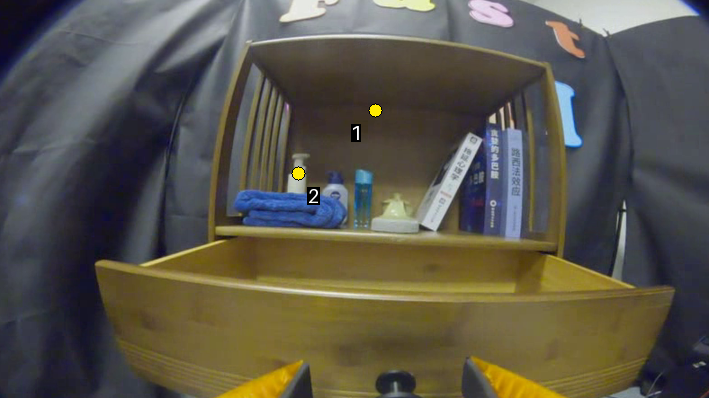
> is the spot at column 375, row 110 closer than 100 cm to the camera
yes
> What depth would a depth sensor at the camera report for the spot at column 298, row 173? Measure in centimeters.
Somewhere near 69.7 cm.
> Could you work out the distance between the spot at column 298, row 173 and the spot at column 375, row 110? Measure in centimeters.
I'd say 29.8 cm.
